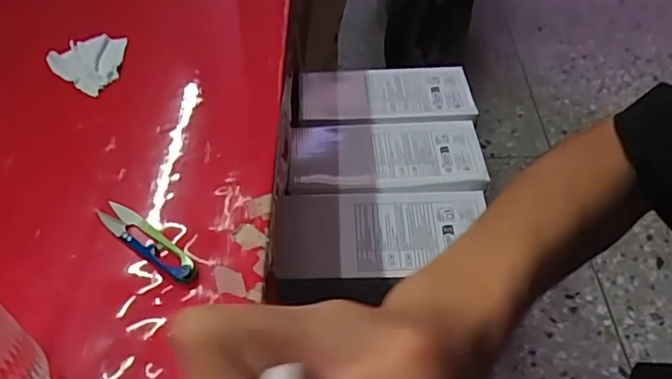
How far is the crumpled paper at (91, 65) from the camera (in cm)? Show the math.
Edges: (45, 57), (124, 57)
Real size: about 7.5 cm
Size in the image = 124 - 45 = 79 px
Focal length: about 540 px
Distance from the camera = focal length * real size / size in the image = 540 * 7.5 / 79 = 51.3 cm
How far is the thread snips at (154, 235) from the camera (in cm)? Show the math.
Edges: (98, 210), (190, 282)
Real size: about 8.4 cm
Size in the image = sqrt((190 - 98)^2 + (282 - 210)^2) = 117 px
Distance from the camera = focal length * real size / size in the image = 540 * 8.4 / 117 = 38.8 cm
